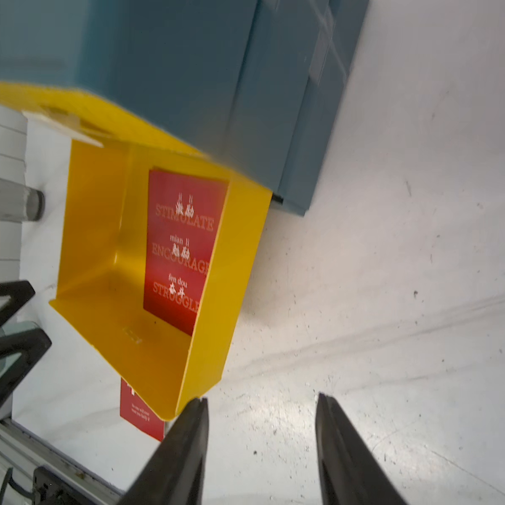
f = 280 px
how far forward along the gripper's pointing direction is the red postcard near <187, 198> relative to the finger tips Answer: About 19.8 centimeters
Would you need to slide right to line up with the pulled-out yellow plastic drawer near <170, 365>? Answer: No
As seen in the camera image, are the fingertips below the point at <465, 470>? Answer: No
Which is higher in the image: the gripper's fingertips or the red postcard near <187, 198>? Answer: The red postcard near <187, 198>
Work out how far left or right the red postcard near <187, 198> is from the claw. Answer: Left by 7.1 centimeters
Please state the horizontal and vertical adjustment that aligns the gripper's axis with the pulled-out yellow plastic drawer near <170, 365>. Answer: Left by 8.1 centimeters, down by 10.7 centimeters
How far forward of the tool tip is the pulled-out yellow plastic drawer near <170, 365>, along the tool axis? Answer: About 11.9 centimeters
